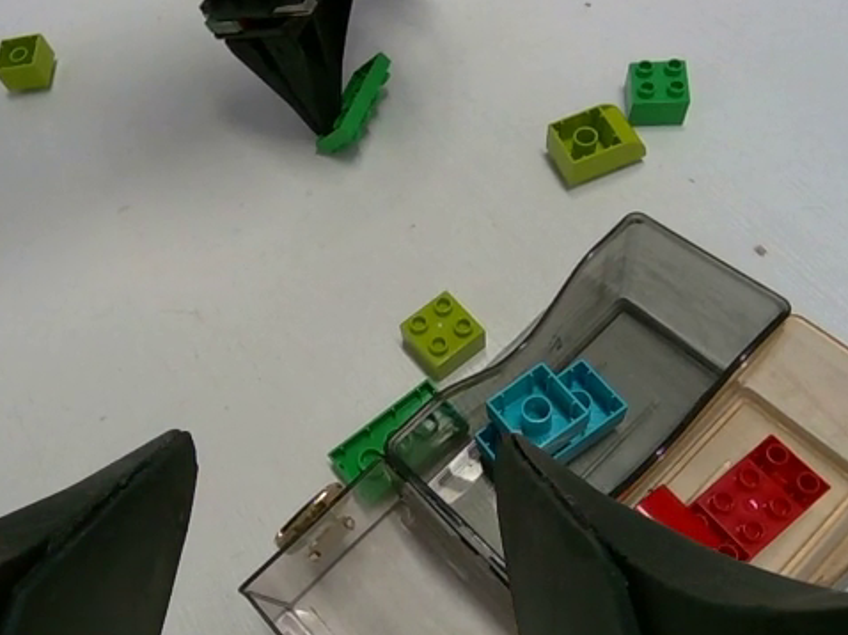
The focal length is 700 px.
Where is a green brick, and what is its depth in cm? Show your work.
Pixel: (440, 336)
Edges: (415, 357), (469, 314)
Size in the image = √((469 − 415)² + (357 − 314)²) = 69 px
Real size ≈ 3.5 cm
Depth = focal length × real size / size in the image = 700 × 3.5 / 69 = 35.5 cm
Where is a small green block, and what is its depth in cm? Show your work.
Pixel: (595, 141)
Edges: (553, 159), (632, 127)
Size in the image = √((632 − 553)² + (159 − 127)²) = 85 px
Real size ≈ 4.5 cm
Depth = focal length × real size / size in the image = 700 × 4.5 / 85 = 37.1 cm
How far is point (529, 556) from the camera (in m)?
0.12
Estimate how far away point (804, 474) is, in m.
0.29
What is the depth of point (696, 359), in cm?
34.4
